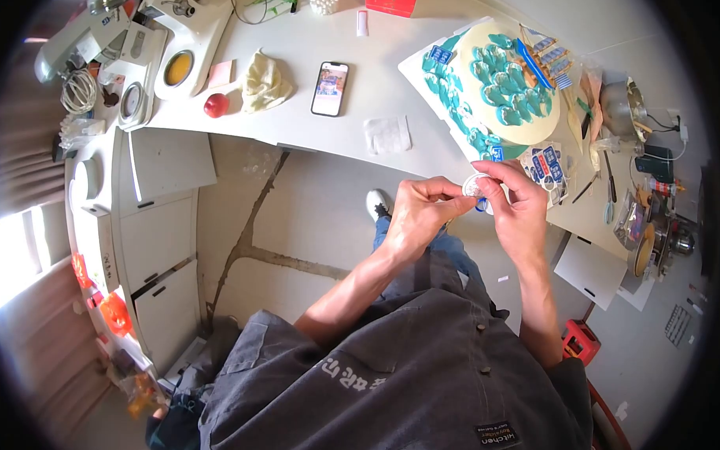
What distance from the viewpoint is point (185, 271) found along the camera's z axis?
128.4 cm

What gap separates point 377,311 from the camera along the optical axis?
38.2 centimetres

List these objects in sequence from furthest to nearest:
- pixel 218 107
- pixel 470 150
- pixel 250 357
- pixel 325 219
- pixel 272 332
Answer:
1. pixel 325 219
2. pixel 218 107
3. pixel 470 150
4. pixel 272 332
5. pixel 250 357

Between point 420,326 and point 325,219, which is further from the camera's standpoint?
point 325,219

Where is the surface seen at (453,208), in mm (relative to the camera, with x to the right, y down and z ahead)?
(113, -19, 276)

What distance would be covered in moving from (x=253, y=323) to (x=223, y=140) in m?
1.269

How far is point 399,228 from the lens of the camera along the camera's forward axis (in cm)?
29.0

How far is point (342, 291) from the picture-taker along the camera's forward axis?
1.057ft

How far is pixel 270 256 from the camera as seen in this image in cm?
149.0

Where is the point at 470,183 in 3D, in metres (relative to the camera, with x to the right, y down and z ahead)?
(0.137, -0.051, 0.273)

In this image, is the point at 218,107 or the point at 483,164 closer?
the point at 483,164

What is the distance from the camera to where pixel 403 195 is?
0.294m

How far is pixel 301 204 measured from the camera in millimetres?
1410

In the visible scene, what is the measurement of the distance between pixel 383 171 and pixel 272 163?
0.646 metres

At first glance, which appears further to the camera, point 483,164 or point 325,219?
point 325,219

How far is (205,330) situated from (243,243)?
111.7 cm

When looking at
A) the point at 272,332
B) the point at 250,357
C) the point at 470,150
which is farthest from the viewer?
the point at 470,150

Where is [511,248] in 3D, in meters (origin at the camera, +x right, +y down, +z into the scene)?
(0.176, 0.027, 0.241)

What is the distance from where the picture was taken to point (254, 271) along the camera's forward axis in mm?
1636

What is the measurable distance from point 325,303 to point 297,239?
119.6 centimetres

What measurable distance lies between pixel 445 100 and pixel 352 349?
1.490ft

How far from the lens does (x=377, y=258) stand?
0.304 meters

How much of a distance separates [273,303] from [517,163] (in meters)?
1.712
